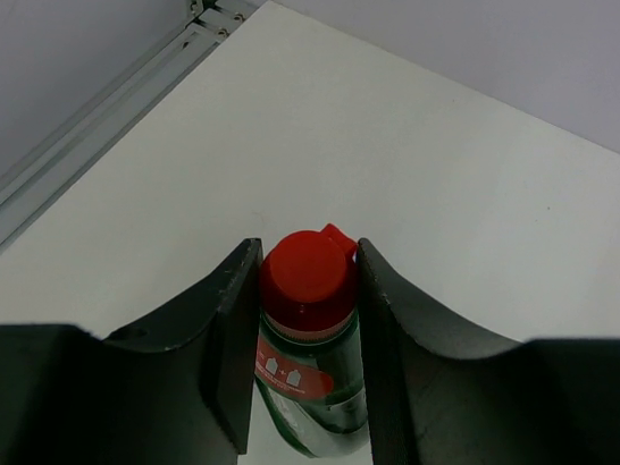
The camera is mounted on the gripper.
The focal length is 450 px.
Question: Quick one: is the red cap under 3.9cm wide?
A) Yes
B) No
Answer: A) Yes

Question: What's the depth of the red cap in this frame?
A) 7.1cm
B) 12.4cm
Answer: B) 12.4cm

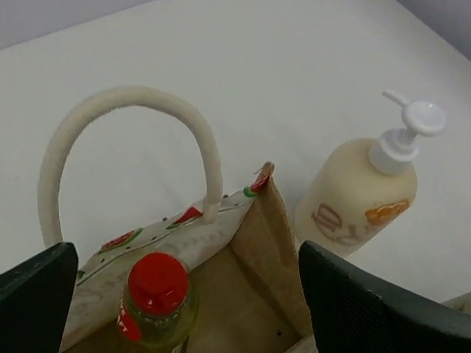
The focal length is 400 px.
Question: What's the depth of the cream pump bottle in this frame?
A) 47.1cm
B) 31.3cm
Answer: B) 31.3cm

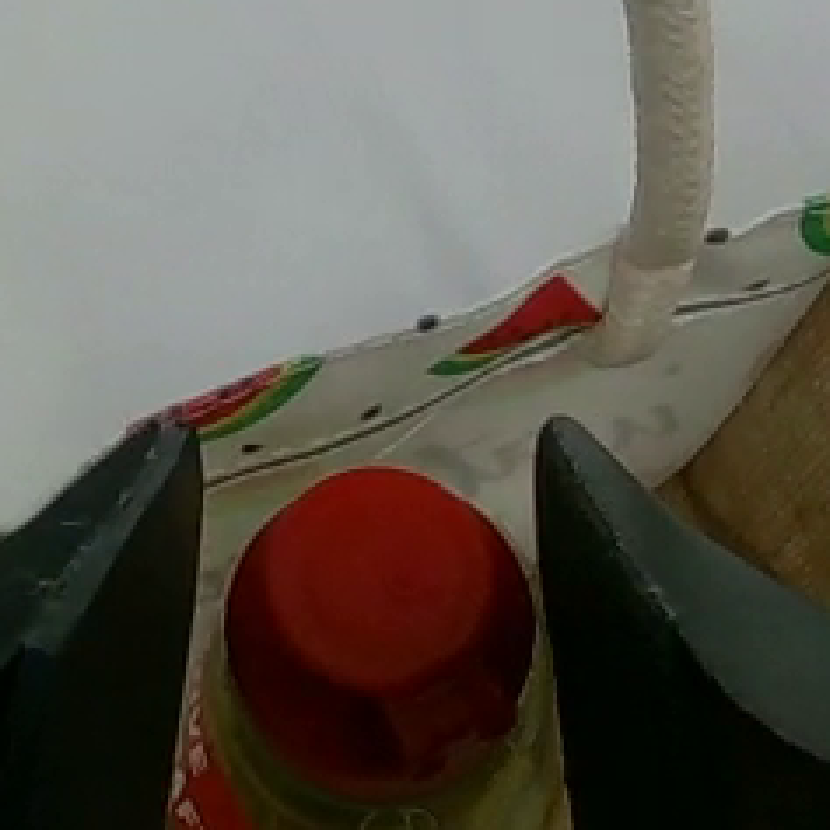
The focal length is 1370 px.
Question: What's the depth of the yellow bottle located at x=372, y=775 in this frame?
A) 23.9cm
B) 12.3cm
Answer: B) 12.3cm

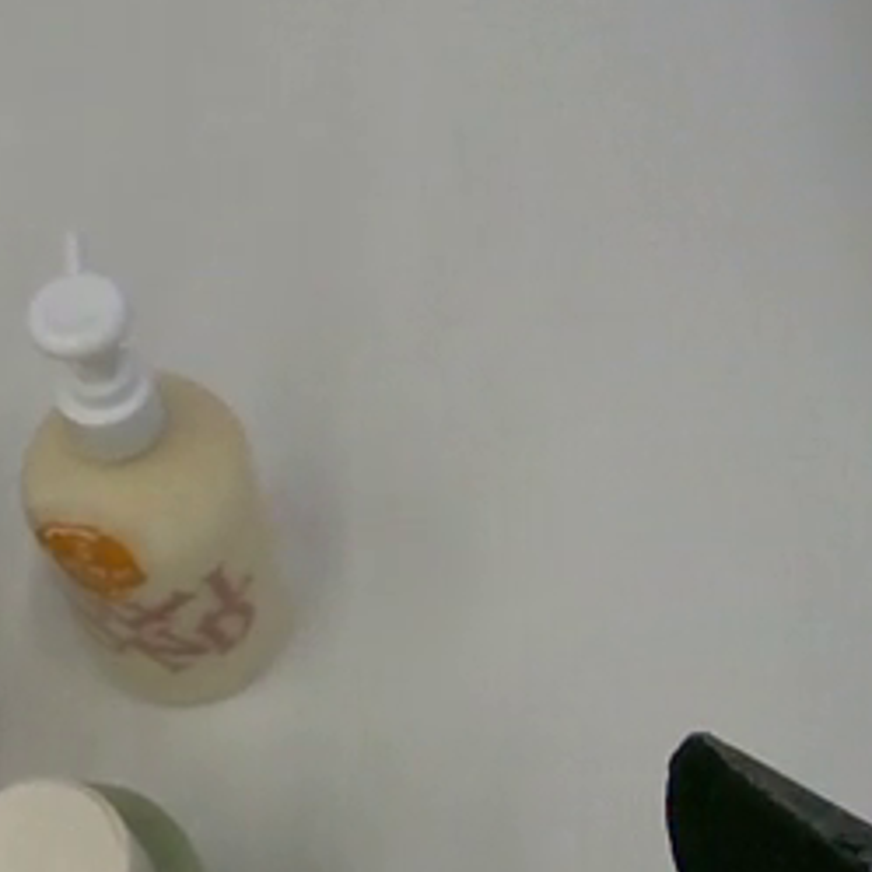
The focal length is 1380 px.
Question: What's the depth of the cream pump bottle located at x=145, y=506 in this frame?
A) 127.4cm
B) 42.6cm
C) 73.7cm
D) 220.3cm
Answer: B) 42.6cm

